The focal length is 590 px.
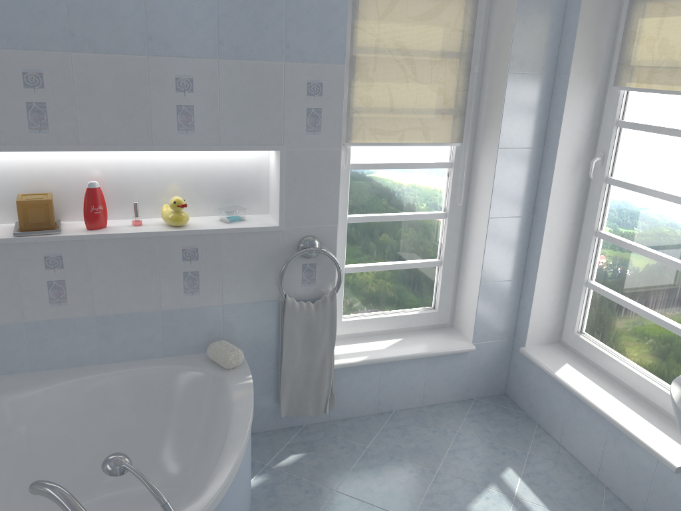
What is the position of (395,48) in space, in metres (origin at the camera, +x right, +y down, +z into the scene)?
(0.24, -0.91, 2.58)

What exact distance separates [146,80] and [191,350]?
112 cm

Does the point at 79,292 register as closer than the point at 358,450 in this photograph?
Yes

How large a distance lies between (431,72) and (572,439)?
180 centimetres

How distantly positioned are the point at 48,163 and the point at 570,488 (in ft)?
8.29

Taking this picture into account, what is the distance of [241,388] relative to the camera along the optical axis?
7.57 ft

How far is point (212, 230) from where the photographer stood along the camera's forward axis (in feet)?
7.87

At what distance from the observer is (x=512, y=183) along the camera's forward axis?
9.19 feet

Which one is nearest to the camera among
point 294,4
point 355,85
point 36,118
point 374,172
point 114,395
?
point 36,118

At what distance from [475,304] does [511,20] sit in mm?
1333

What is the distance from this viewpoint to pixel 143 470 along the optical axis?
2.38m

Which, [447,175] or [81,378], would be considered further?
[447,175]

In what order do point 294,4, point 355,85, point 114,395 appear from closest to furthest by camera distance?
point 294,4, point 114,395, point 355,85

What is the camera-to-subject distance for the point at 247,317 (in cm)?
258

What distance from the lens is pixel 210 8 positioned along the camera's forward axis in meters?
2.14

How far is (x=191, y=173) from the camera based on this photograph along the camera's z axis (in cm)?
249

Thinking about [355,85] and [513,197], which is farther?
[513,197]

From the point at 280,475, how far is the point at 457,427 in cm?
92

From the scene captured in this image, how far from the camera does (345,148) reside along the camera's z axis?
2635 mm

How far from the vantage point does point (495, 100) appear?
270 centimetres

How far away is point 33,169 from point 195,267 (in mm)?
721

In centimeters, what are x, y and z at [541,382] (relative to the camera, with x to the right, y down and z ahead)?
(99, 63, 291)

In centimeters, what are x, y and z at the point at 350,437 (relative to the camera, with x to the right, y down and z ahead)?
(5, 86, 278)
